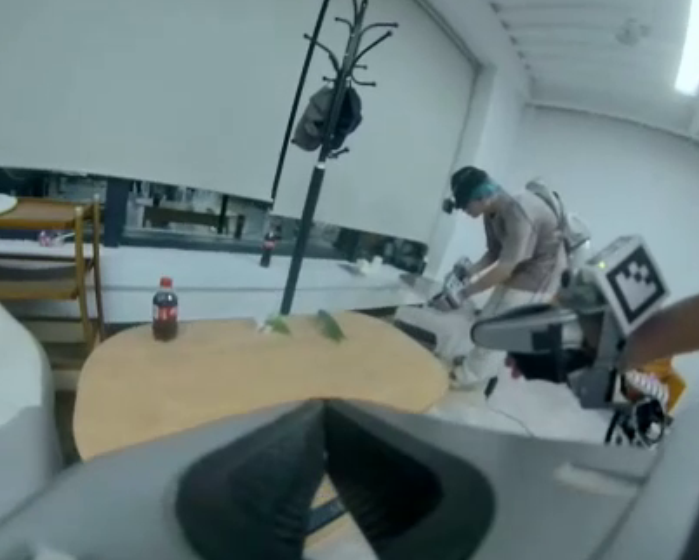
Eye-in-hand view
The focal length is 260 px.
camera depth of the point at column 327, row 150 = 97 cm
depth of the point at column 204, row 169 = 113 cm
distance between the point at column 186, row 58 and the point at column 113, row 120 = 44 cm
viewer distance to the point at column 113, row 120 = 76 cm
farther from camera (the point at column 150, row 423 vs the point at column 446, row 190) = the point at column 446, row 190
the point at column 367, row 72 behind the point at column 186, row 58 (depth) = 59 cm
